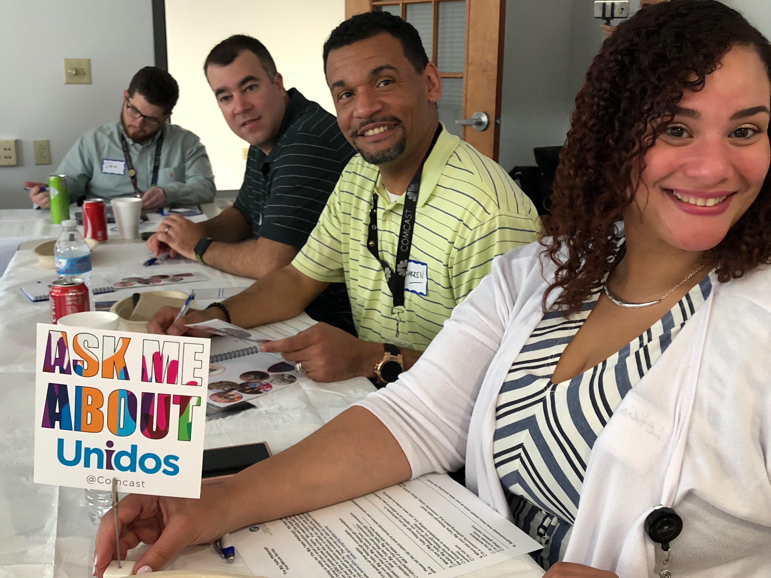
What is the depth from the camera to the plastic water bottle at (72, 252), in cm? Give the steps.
Edges: (69, 219), (74, 277)
Physical span parallel to the image plane ≈ 13.8 cm
Span in pixels = √((74 - 69)² + (277 - 219)²) = 58 px
Focal length ≈ 710 px
Distance from the camera = focal length × physical span / span in pixels = 710 × 13.8 / 58 = 168.9 cm
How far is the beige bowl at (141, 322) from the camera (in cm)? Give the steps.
Edges: (118, 316), (188, 294)
Physical span parallel to the image plane ≈ 15.4 cm
Span in pixels = √((188 - 118)² + (316 - 294)²) = 73 px
Distance from the camera = focal length × physical span / span in pixels = 710 × 15.4 / 73 = 149.8 cm
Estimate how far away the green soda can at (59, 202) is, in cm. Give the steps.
Edges: (57, 174), (60, 223)
Physical span parallel to the image plane ≈ 17.9 cm
Span in pixels = √((60 - 57)² + (223 - 174)²) = 49 px
Distance from the camera = focal length × physical span / span in pixels = 710 × 17.9 / 49 = 259.4 cm
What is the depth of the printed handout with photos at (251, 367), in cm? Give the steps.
Edges: (207, 378), (308, 378)
Physical span parallel to the image plane ≈ 18.1 cm
Span in pixels = 308 - 207 = 101 px
Distance from the camera = focal length × physical span / span in pixels = 710 × 18.1 / 101 = 127.2 cm
